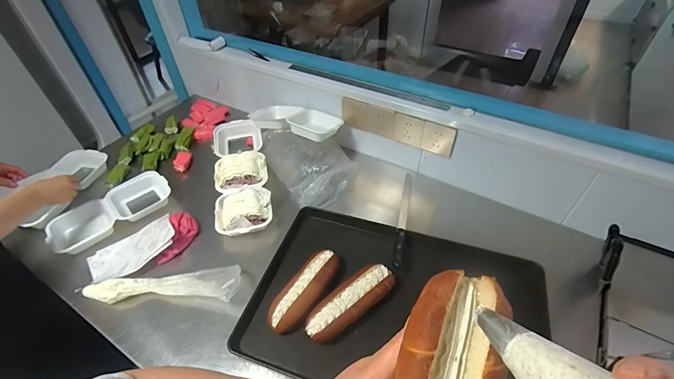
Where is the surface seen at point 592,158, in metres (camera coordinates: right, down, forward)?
(0.602, -0.074, 0.796)

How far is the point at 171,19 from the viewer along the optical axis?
1.04 m

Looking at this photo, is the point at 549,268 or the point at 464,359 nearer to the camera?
the point at 464,359

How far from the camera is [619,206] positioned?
79.5 cm

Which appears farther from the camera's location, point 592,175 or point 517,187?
point 517,187

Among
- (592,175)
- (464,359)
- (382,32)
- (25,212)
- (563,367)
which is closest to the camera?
(563,367)

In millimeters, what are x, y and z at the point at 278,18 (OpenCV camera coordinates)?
(-352, -1036, 2045)

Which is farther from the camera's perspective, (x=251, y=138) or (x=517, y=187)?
(x=251, y=138)

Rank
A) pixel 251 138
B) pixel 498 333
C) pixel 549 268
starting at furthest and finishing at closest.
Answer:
pixel 251 138
pixel 549 268
pixel 498 333

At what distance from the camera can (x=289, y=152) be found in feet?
3.06

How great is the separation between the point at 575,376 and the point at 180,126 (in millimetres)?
1129

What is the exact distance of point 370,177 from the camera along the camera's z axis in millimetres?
1062

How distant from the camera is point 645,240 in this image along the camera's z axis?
78.1 cm

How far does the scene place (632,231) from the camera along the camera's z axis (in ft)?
2.60

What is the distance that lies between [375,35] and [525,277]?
191.2 cm

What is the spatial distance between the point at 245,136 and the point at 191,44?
37.9 centimetres

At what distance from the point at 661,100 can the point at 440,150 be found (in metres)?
1.69

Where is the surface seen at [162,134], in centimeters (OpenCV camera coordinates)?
(-53.7, -17.0, 103.8)

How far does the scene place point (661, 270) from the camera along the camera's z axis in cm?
78.4

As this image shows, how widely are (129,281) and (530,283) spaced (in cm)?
87.4

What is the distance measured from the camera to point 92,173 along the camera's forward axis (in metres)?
0.91

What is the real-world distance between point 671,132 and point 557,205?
3.988ft

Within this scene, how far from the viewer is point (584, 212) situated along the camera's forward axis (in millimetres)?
838
